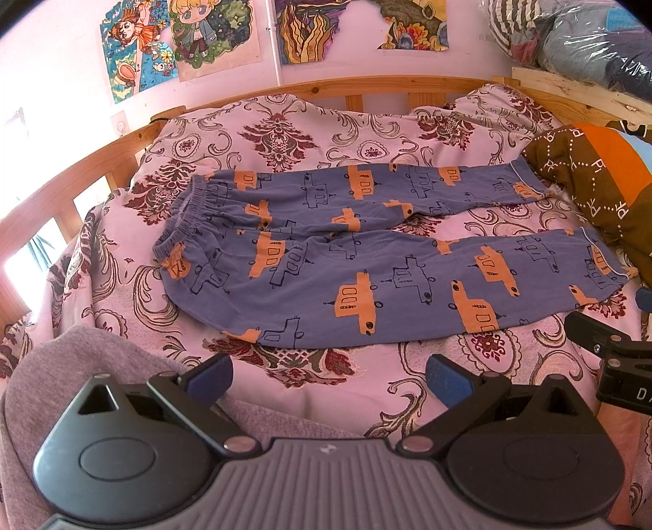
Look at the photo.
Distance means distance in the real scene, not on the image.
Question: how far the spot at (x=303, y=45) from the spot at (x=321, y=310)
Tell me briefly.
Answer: Around 79.6 centimetres, point to point.

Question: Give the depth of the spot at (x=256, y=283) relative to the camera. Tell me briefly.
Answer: 35.0 centimetres or so.

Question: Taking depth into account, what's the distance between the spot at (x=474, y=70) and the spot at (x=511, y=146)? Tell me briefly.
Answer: roughly 45.8 centimetres

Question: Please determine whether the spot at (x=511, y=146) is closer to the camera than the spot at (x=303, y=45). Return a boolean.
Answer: true

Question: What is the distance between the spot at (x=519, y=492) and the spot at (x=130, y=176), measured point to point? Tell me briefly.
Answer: They're about 74.9 centimetres apart.

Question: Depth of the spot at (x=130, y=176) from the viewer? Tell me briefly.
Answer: It's roughly 54.1 centimetres from the lens.

